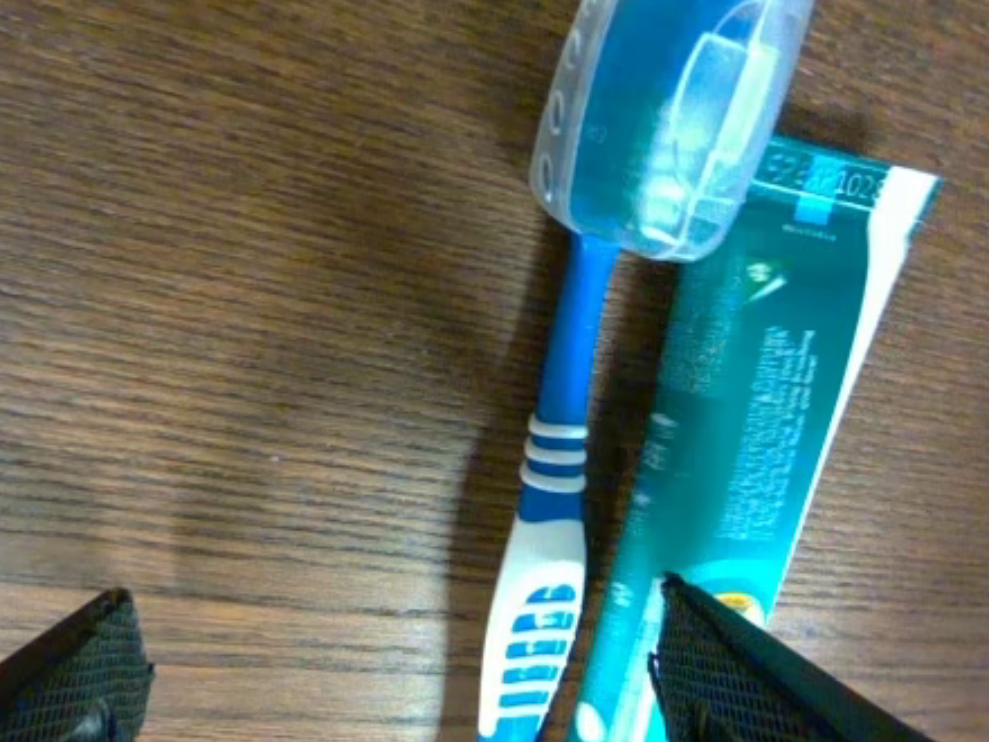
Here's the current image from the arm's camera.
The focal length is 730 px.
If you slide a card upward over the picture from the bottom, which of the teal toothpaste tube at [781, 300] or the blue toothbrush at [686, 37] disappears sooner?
the teal toothpaste tube
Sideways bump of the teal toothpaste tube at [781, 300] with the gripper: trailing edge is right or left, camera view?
left
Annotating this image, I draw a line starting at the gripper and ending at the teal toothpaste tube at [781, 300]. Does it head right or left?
right
